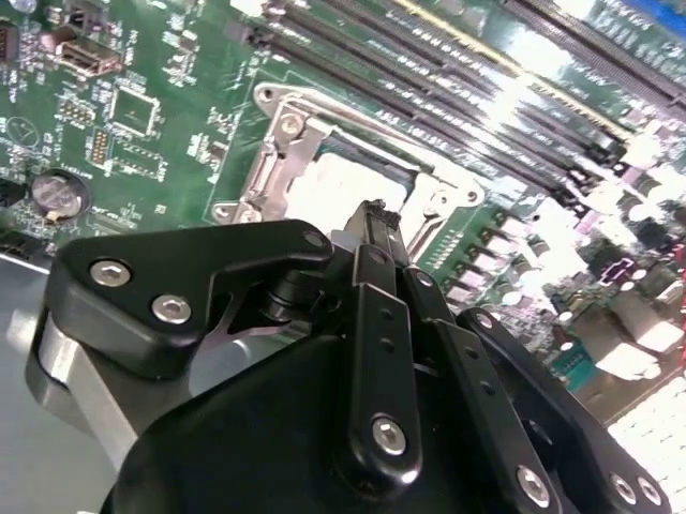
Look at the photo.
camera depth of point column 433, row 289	13 centimeters
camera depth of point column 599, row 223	19 centimeters
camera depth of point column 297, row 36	15 centimeters
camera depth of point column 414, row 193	18 centimeters
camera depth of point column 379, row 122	16 centimeters
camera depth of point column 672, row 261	18 centimeters
